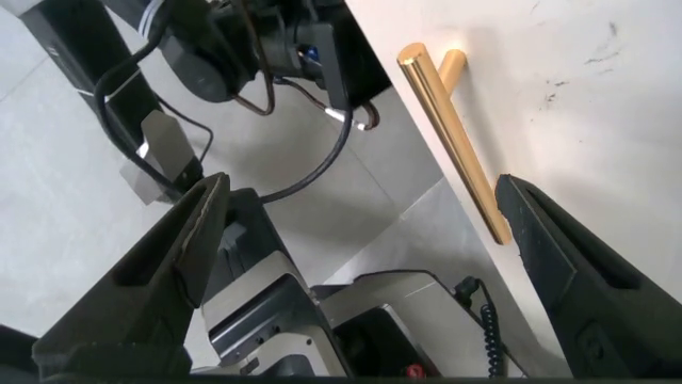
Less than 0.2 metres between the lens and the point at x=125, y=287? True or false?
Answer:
True
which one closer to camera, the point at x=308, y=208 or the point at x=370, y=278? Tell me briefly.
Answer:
That would be the point at x=370, y=278.
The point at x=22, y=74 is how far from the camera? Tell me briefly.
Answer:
The depth is 0.527 metres.
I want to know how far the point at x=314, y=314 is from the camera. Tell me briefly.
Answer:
Looks like 0.430 metres.
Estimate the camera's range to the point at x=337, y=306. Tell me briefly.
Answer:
Roughly 0.654 metres.
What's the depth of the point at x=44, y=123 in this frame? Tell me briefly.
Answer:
Around 0.568 metres.
